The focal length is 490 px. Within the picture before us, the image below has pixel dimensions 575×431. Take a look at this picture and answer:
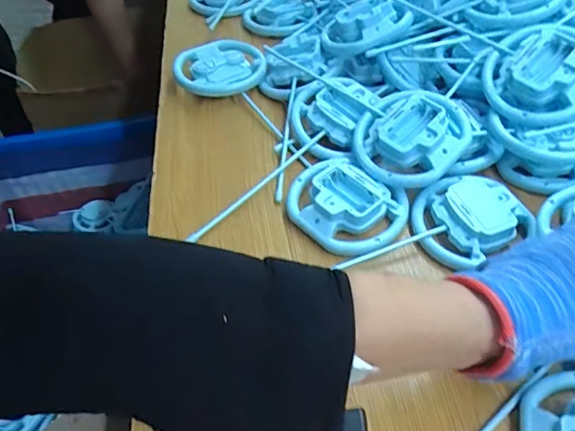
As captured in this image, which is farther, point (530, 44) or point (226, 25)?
point (226, 25)

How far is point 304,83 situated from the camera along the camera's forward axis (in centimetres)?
57.0

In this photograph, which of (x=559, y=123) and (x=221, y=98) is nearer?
(x=559, y=123)

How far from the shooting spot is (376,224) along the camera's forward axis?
42.5 centimetres

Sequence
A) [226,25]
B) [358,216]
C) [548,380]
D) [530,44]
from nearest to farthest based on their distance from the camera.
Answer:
1. [548,380]
2. [358,216]
3. [530,44]
4. [226,25]

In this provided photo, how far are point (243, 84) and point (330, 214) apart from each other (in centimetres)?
25.5

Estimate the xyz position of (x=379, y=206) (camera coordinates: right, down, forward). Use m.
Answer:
(0.081, -0.008, 0.417)

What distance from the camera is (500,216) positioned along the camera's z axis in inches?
15.49

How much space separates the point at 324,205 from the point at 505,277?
18.6 cm

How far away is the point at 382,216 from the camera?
422mm

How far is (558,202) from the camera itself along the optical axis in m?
0.388

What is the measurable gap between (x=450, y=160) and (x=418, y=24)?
0.702ft

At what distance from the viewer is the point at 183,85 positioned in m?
0.547

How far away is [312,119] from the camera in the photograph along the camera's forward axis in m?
0.507

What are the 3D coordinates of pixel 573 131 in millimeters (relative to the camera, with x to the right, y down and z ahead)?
(265, -78, 429)

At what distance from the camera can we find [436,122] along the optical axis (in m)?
0.437

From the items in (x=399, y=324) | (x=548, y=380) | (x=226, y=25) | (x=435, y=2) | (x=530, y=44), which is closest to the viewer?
(x=399, y=324)

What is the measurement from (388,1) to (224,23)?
293mm

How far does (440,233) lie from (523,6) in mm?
298

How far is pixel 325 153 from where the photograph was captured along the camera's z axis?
1.591 ft

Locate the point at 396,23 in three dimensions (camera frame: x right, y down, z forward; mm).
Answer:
(128, -223, 554)

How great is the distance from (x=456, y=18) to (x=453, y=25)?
1.1cm
